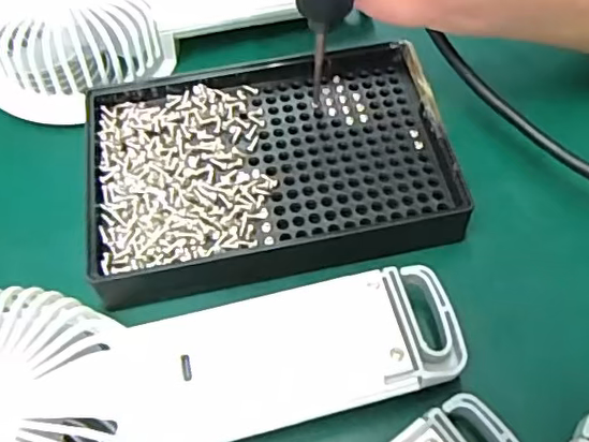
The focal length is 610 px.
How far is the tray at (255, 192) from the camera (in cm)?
24.6
